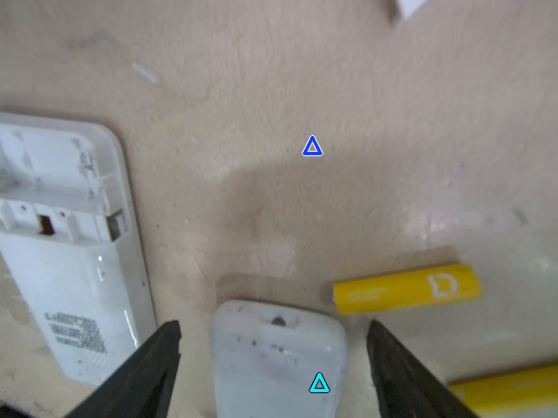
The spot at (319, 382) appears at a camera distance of 3.5 in.
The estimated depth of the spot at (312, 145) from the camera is 2.8 in.
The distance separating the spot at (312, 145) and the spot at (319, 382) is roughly 3.1 in.
